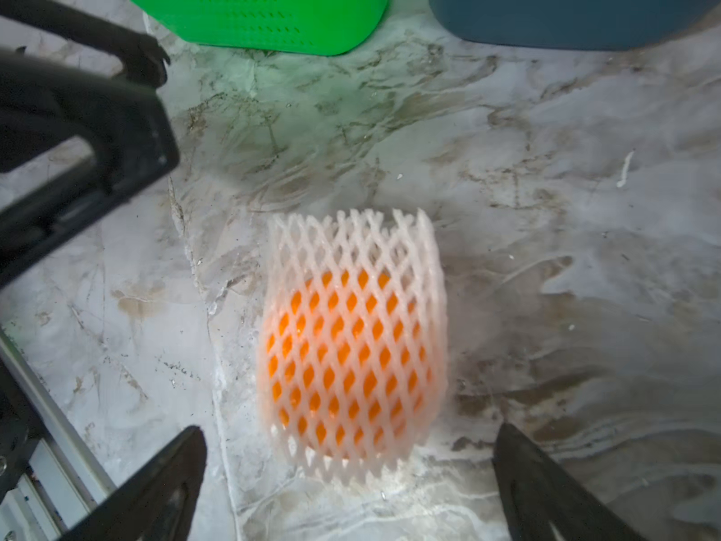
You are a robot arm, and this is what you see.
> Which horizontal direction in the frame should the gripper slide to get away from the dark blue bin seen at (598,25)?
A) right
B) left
B)
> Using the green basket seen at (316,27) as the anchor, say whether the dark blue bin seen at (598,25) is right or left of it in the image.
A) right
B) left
A)
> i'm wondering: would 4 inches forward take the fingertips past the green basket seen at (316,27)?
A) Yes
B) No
B)
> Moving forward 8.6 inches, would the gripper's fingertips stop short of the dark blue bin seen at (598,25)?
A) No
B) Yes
A)
